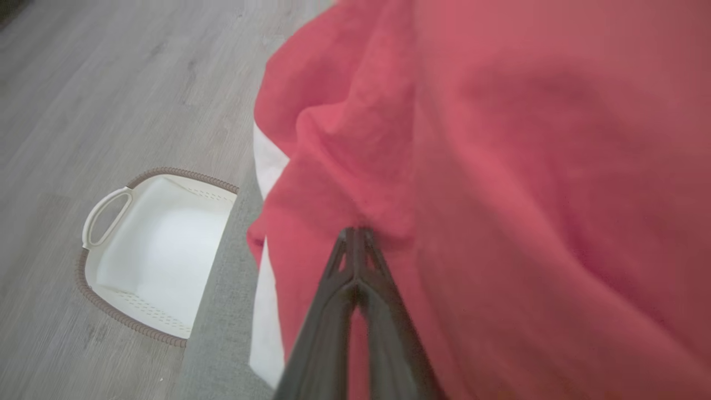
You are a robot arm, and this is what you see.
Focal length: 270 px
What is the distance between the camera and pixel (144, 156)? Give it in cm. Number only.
67.6

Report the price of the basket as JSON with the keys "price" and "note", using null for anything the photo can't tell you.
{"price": null, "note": "The photo doesn't show what the basket cost, so I can't tell."}

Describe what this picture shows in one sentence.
A gripper points at rumpled red and white fabric lying on a grey surface, with a white basket with a looped handle on the grey wood-look floor to the left.

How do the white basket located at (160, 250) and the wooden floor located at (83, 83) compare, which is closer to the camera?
white basket

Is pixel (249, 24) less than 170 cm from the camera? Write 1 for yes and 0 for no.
1

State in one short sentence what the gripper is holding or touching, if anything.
The gripper's tips are at the red fabric and seem to be touching or pinching it.

